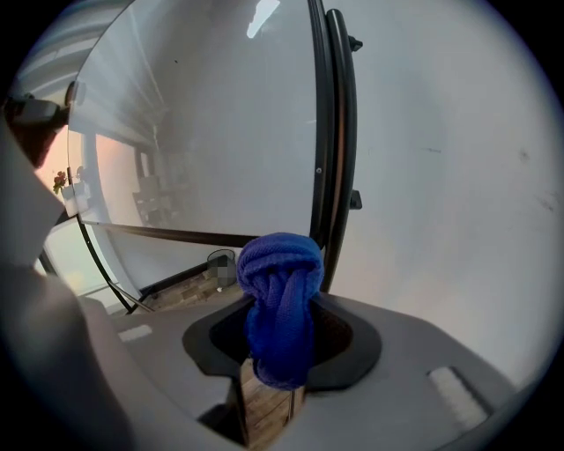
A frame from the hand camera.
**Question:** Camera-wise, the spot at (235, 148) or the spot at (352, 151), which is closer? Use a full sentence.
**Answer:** Out of the spot at (235, 148) and the spot at (352, 151), closest to the camera is the spot at (352, 151).

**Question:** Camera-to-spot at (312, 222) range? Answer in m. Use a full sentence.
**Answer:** The depth at the spot at (312, 222) is 0.158 m.

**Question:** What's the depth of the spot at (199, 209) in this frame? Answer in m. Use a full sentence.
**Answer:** Along the camera's viewing axis, the spot at (199, 209) is 0.172 m out.

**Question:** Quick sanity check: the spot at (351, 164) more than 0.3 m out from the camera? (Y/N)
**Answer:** N

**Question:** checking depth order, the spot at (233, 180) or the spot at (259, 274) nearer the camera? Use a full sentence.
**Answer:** Of the spot at (233, 180) and the spot at (259, 274), the camera is closer to the spot at (259, 274).

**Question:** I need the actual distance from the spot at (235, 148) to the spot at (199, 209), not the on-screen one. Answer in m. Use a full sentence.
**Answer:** Going straight from the spot at (235, 148) to the spot at (199, 209) covers 0.099 m.

